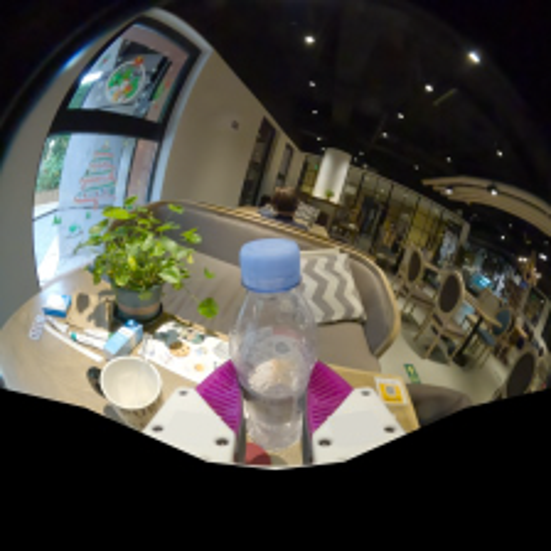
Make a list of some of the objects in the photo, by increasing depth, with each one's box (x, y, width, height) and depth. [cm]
white cup: [89, 357, 73, 73], 23.5 cm
blue and white box: [103, 320, 40, 37], 34.4 cm
green potted plant: [76, 197, 143, 125], 36.7 cm
yellow and white card: [374, 379, 34, 27], 46.8 cm
chevron pillow: [300, 253, 67, 72], 114.0 cm
gray sofa: [150, 202, 251, 169], 142.2 cm
wooden chair: [413, 271, 54, 93], 171.2 cm
wooden chair: [403, 248, 32, 67], 238.0 cm

